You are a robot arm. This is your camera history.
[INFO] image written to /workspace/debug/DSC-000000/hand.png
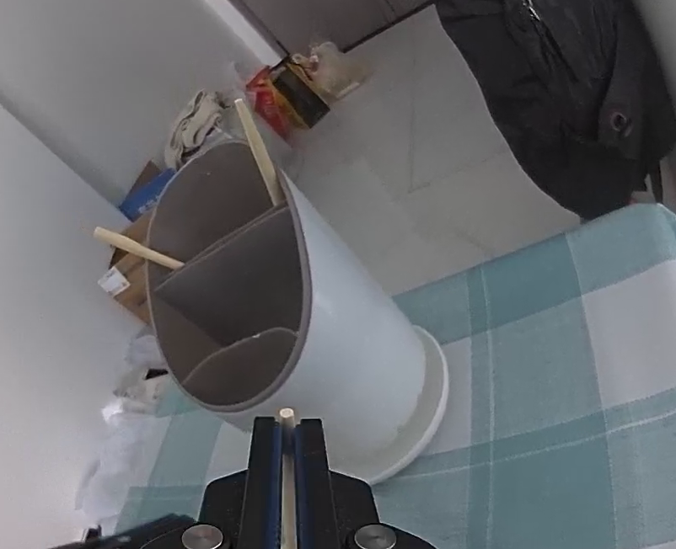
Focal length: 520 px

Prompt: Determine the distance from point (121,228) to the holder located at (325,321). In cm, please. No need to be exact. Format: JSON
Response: {"answer_cm": 135}

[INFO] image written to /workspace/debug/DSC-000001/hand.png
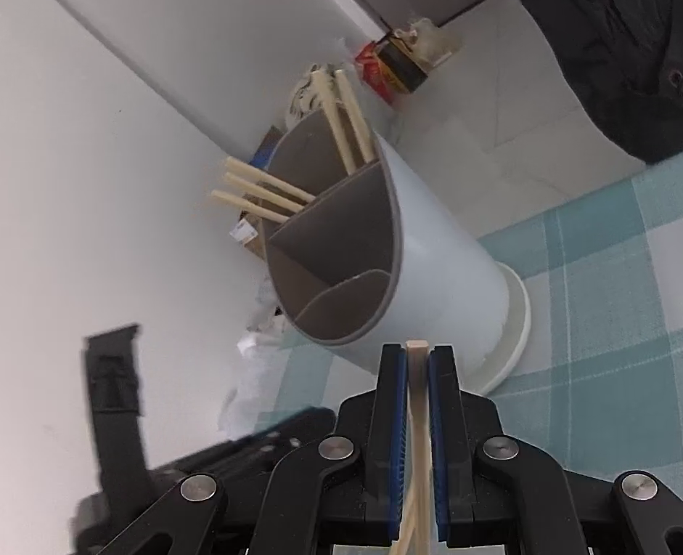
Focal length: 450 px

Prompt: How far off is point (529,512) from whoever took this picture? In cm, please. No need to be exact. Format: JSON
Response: {"answer_cm": 6}

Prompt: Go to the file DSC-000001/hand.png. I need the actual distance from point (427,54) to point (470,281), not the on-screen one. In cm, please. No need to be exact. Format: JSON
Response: {"answer_cm": 190}

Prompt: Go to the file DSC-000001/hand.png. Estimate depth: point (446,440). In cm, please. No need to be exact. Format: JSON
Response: {"answer_cm": 8}

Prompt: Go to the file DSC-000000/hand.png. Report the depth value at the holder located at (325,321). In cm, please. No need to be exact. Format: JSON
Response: {"answer_cm": 22}

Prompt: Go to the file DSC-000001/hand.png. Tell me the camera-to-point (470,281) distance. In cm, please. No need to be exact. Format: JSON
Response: {"answer_cm": 24}

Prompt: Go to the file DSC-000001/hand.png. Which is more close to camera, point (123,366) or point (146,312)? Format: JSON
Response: {"answer": "point (123,366)"}

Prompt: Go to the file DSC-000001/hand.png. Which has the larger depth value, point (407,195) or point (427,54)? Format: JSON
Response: {"answer": "point (427,54)"}

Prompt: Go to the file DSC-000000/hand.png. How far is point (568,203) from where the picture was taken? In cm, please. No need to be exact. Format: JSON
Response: {"answer_cm": 50}

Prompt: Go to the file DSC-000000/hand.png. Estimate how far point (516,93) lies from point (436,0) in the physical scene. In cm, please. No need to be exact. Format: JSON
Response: {"answer_cm": 10}

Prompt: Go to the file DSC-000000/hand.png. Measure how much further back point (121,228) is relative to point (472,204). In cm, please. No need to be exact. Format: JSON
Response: {"answer_cm": 32}

